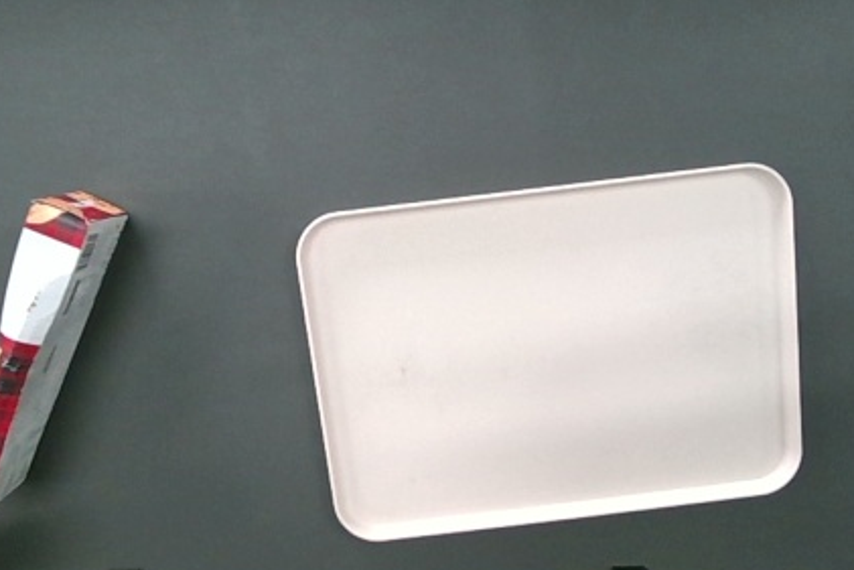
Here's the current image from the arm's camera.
> Check the length of the whole tray. No need to be exact.
35 cm.
> Of the two, the whole tray and the red cookie box, which one is farther back?
The whole tray.
> Width across the whole tray, please. No need to be exact.
24 cm.
